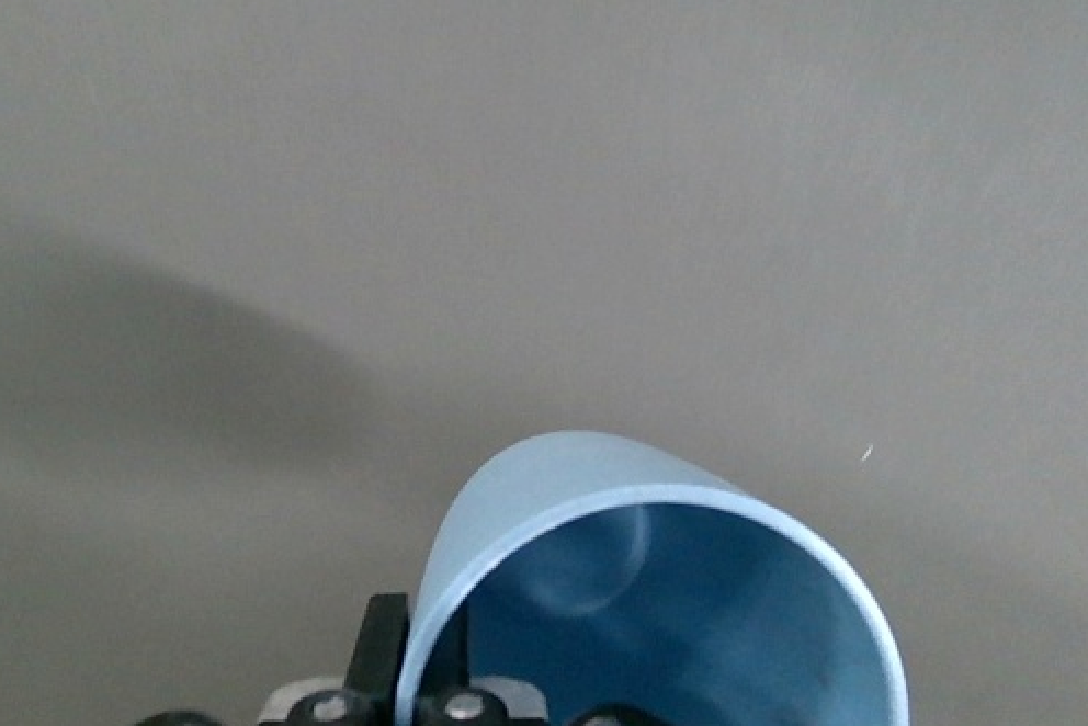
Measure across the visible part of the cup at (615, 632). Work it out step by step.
Actual span ≈ 7.8 cm
Endpoints: (414, 627), (896, 640)
Span in pixels = √((896 - 414)² + (640 - 627)²) = 482 px
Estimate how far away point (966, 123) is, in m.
0.35
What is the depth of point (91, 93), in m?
0.28
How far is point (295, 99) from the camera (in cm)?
29.7
